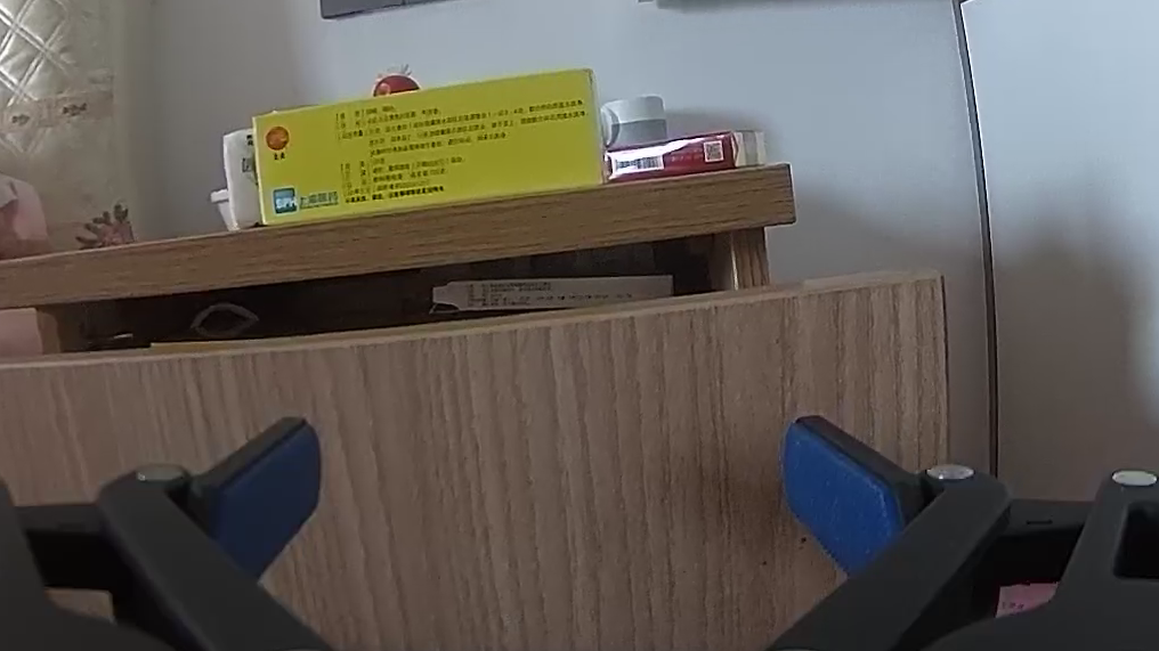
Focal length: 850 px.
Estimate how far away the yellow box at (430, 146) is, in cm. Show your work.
Real size ~ 16.2 cm
Edge pixels: (257, 168), (598, 125)
Size in pixels = sqrt((598 - 257)**2 + (168 - 125)**2) = 344 px
Distance from the camera = focal length * real size / size in pixels = 850 * 16.2 / 344 = 40.0 cm
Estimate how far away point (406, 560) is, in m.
0.195
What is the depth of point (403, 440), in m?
0.194
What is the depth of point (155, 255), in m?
0.371
